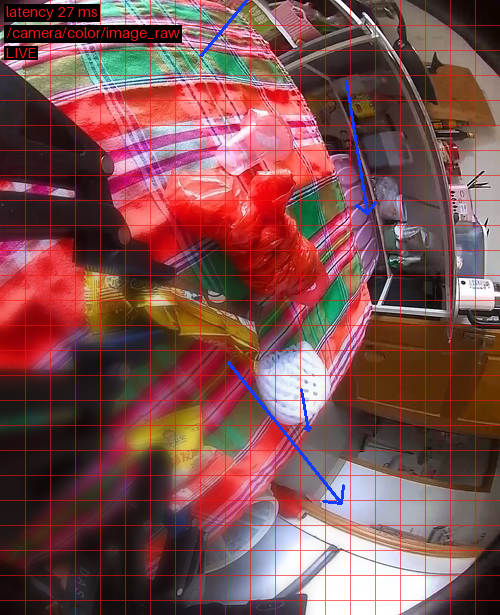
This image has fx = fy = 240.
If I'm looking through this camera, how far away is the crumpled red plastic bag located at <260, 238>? around 4.9 inches
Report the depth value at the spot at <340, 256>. around 10.8 inches
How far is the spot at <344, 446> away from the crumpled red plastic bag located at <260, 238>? around 108.5 inches
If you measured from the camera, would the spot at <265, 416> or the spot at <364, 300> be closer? the spot at <265, 416>
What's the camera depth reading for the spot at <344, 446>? around 79.6 inches
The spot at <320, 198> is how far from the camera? around 9.2 inches
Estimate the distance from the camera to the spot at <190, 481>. around 4.5 inches
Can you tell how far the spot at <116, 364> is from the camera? around 2.9 inches
